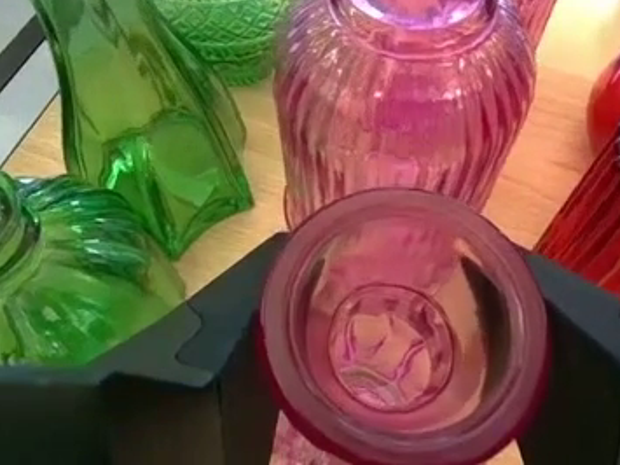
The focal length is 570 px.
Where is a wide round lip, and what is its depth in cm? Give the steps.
Position in the image: (512, 401)
Opposite edges: (261, 326), (545, 326)
Span in pixels = 545 - 261 = 284 px
Physical span ~ 3.7 cm
Distance from the camera = focal length * physical span / span in pixels = 570 * 3.7 / 284 = 7.4 cm
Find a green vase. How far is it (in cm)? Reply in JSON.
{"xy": [39, 275], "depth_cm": 13.0}
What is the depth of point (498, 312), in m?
0.076
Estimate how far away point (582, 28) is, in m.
0.454
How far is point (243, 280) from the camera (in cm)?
8.2
